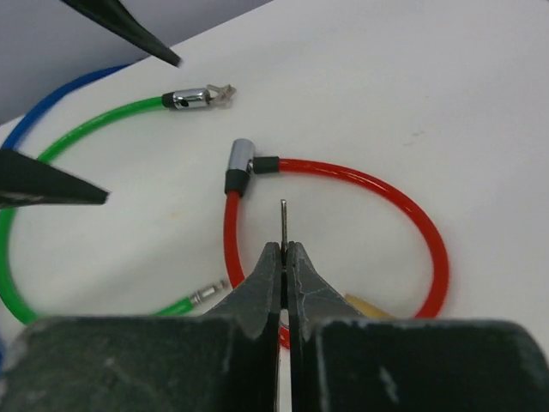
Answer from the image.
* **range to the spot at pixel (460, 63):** 40.4cm
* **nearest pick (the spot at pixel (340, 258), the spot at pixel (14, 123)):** The spot at pixel (340, 258)
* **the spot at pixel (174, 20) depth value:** 54.9cm
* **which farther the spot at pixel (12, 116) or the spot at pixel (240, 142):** The spot at pixel (12, 116)
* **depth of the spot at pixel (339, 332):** 3.4cm
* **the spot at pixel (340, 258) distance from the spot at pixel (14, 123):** 49.2cm
